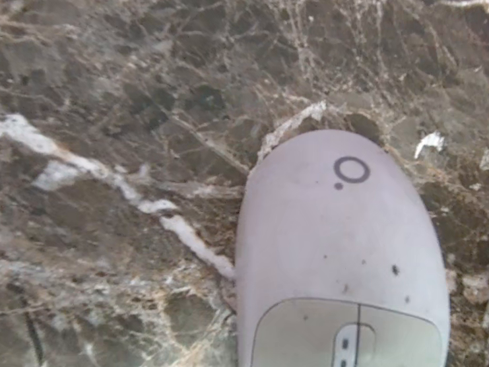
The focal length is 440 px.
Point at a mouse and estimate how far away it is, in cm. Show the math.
Pixel: (340, 260)
Opposite edges: (238, 308), (449, 304)
Size in pixels = sqrt((449 - 238)^2 + (308 - 304)^2) = 211 px
Physical size: about 6.1 cm
Distance = focal length * physical size / size in pixels = 440 * 6.1 / 211 = 12.7 cm
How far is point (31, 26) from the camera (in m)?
0.14
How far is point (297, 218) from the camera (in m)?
0.13
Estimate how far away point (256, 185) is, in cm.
14.3
